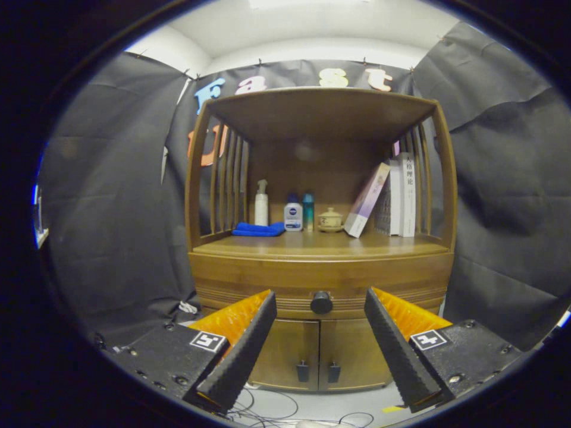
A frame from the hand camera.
- So how far away from us is the countertop located at (351, 245) in this picture?
- 39.5 cm
- So how far away from us is the round dark knob located at (321, 302) in this picture?
- 26.5 cm
- So how far away from us is the folded blue cloth located at (259, 229) in this picture?
- 54.4 cm
- So how far away from us is the spot at (451, 109) in this picture?
- 56.7 cm
